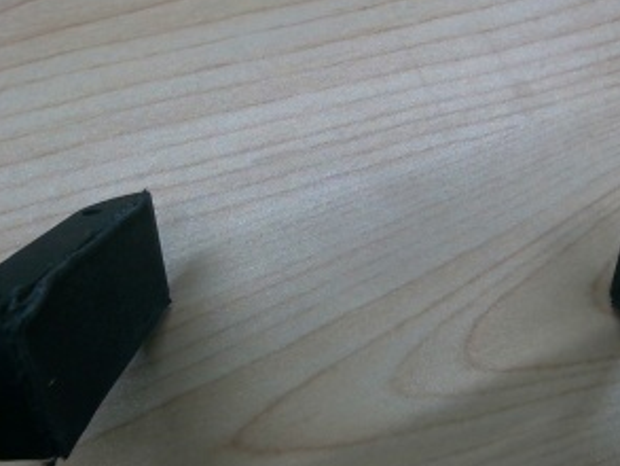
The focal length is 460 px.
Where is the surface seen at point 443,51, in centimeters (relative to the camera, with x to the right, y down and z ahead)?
(3.6, -4.9, 12.1)

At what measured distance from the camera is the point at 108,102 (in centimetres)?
12.2

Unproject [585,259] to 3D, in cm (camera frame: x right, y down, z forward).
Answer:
(6.3, 0.6, 9.9)

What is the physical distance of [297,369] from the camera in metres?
0.097

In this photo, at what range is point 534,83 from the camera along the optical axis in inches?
4.55

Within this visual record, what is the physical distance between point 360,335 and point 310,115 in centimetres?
5.6

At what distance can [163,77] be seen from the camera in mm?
124

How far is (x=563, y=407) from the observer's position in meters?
0.090

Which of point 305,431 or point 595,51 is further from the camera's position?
point 595,51

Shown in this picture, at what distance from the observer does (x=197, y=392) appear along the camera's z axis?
9.7 cm

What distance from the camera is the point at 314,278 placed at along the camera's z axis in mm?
103

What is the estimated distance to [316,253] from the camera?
0.105 metres

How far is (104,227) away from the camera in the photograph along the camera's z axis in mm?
74

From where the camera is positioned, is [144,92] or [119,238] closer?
[119,238]

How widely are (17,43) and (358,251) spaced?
0.108 meters

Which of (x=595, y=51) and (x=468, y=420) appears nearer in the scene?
(x=468, y=420)

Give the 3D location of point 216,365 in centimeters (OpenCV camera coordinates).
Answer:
(-1.9, 2.7, 9.8)

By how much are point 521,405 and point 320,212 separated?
0.060 m

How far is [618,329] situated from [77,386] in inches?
4.05

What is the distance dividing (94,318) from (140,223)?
0.018 metres

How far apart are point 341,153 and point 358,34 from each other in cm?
3.8
